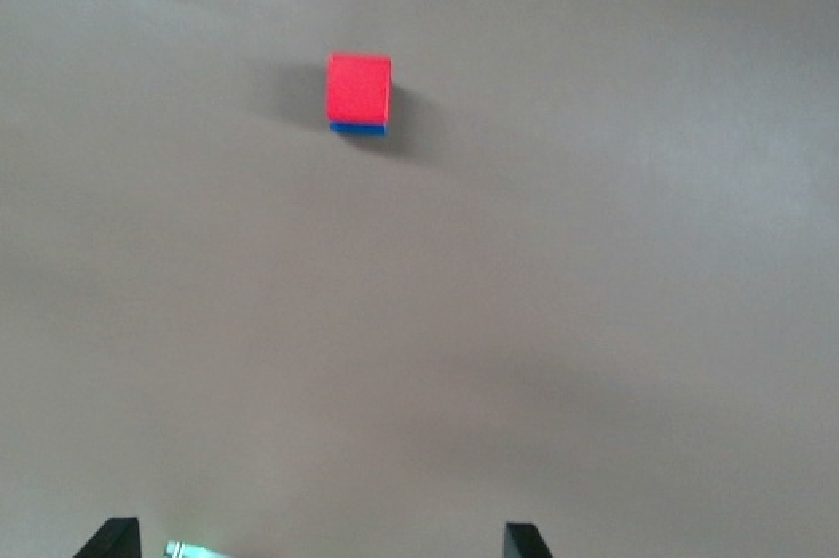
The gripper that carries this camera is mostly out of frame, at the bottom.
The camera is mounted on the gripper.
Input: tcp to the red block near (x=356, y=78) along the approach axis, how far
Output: 34.3 cm.
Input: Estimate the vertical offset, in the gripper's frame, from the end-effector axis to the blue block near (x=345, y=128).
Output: 17.7 cm up.
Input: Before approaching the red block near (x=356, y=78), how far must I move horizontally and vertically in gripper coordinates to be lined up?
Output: 0.4 cm right, 20.5 cm up.
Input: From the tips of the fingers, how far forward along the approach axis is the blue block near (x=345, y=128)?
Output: 40.2 cm.
